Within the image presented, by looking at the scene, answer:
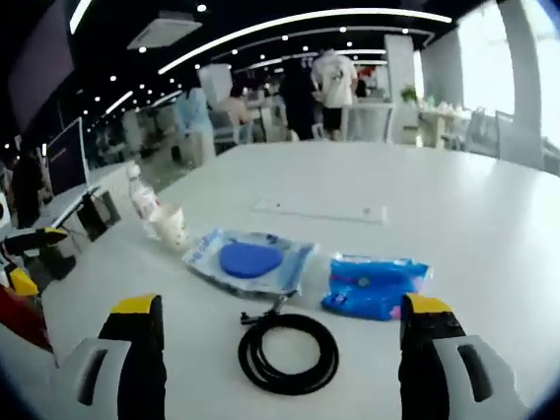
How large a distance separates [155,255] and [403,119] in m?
4.641

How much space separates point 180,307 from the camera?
262 mm

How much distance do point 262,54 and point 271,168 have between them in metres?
5.306

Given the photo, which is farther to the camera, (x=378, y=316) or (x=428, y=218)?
(x=428, y=218)

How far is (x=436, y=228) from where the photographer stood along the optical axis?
317mm

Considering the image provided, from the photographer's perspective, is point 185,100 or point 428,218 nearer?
point 428,218

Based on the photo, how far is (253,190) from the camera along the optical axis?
0.570m

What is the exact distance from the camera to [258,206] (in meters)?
0.490

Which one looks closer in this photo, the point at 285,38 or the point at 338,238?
the point at 338,238

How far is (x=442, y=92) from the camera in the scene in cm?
301.0

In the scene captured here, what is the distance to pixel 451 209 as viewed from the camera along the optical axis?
35.1cm

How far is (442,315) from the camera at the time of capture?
0.212 ft

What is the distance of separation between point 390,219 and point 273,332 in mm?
299

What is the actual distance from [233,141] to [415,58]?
503.9cm

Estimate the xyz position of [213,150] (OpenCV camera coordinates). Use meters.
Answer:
(-0.910, -0.814, 2.675)

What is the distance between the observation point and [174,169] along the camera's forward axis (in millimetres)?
3959

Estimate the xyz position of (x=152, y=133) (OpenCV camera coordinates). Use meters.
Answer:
(-3.326, -1.977, 4.443)

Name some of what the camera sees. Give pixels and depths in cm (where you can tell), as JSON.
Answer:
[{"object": "blue packet", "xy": [369, 287], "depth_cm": 23.4}, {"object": "black cable coil", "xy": [247, 357]}, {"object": "paper cup", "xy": [171, 229], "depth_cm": 35.0}, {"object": "small bottle", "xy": [143, 201], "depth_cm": 37.3}, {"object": "blue disc", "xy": [250, 263], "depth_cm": 31.1}, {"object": "white table", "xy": [474, 270]}]
